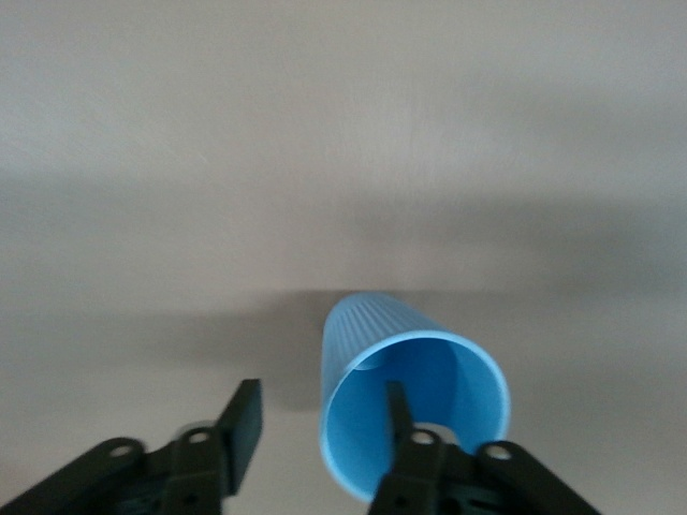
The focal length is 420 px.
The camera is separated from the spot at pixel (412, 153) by twenty-five centimetres.
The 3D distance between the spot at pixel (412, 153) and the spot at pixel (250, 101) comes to ten centimetres.
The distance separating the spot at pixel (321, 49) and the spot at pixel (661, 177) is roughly twenty-three centimetres.
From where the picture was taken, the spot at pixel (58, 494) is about nine centimetres away.
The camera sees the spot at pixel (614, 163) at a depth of twenty-seven centimetres.
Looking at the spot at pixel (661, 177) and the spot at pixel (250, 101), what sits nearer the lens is the spot at pixel (250, 101).
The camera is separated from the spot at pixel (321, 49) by twenty-three centimetres.
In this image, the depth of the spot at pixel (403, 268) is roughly twenty-six centimetres.
